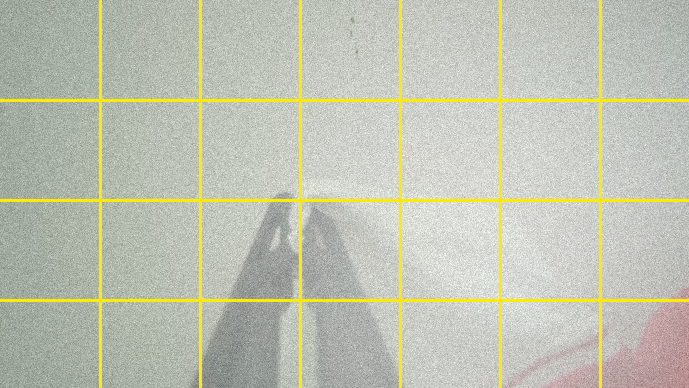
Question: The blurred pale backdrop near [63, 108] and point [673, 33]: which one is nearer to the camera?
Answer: the blurred pale backdrop near [63, 108]

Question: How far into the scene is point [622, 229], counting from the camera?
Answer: 34.7 cm

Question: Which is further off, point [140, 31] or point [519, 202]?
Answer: point [519, 202]

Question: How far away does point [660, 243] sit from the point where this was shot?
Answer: 35.7 cm

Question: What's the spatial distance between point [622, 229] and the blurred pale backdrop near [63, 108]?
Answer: 50.4 cm

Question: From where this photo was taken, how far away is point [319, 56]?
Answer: 29.9 cm

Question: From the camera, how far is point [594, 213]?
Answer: 33.9 cm

